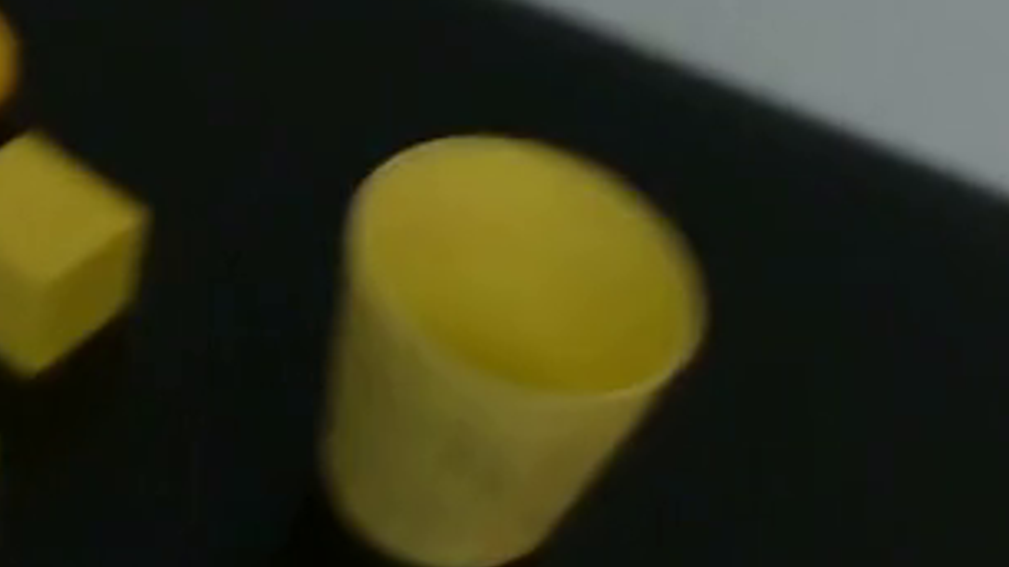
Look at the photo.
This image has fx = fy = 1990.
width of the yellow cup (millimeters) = 102
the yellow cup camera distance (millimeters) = 475
